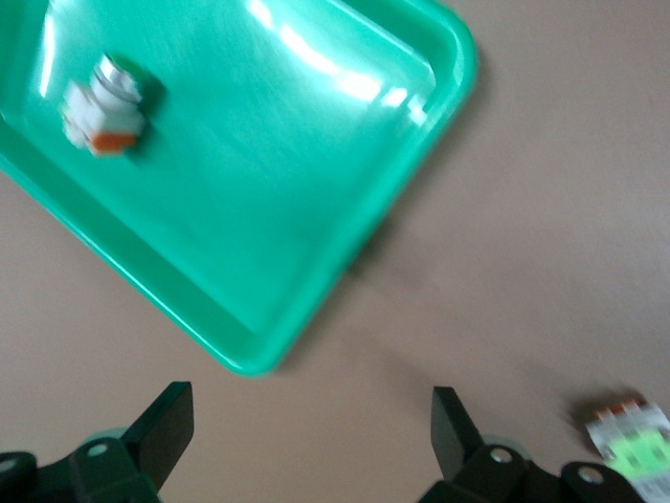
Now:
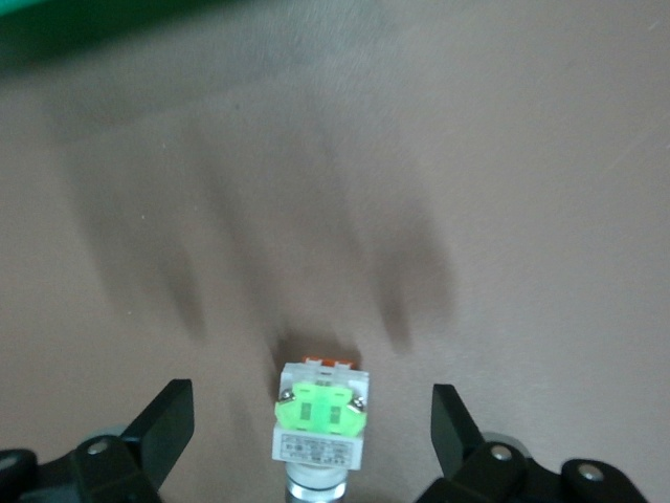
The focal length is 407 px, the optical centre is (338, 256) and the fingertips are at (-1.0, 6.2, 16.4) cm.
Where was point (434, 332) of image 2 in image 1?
out of view
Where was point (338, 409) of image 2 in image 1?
[657, 447]
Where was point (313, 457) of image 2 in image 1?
[664, 492]
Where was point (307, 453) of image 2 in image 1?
[658, 491]
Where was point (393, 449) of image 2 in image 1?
out of view
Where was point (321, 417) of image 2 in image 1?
[649, 459]
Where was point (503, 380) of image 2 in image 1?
out of view
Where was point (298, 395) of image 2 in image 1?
[619, 452]
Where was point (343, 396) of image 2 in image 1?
[653, 435]
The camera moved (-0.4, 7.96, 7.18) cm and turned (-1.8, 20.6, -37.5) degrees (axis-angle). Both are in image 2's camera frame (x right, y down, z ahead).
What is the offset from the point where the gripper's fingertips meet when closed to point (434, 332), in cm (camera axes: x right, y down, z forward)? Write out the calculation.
In image 1: out of view, so can't triangulate
Depth ≈ 18.2 cm
Right of the camera = (x − centre x) × depth / focal length = (434 − 338) × 18.2 / 407 = 4.3 cm
Down from the camera = (y − centre y) × depth / focal length = (332 − 256) × 18.2 / 407 = 3.4 cm
Offset = (right, down, depth) − fingertips = (4.3, 3.4, 18.2) − (-1.0, 6.2, 16.4) = (5.3, -2.8, 1.8) cm
Between the fingers? no
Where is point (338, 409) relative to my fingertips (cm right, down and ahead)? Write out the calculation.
In image 1: (657, 447)
Lens distortion: small
With the camera's turn undone = (657, 447) rotated by (1.8, -20.6, 37.5) degrees = (330, 499)
Shift in y = 499 − 409 = 90 px
Pixels from centre = 499 − 256 = 243 px
Depth = (focal length × move down − pixels from centre × move ahead) / shift = (407 × 7.96 − 243 × 7.18) / 90 = (3239.72 − 1744.74) / 90 = 1494.98 / 90 = 16.6 cm
Right of the camera = (x − centre x) × depth / focal length = (338 − 338) × 16.6 / 407 = 0.0 cm
Down from the camera = (y − centre y) × depth / focal length = (409 − 256) × 16.6 / 407 = 6.2 cm
Offset = (right, down, depth) − fingertips = (0.0, 6.2, 16.6) − (-1.0, 6.2, 16.4) = (1.0, 0.0, 0.2) cm
Between the fingers? yes
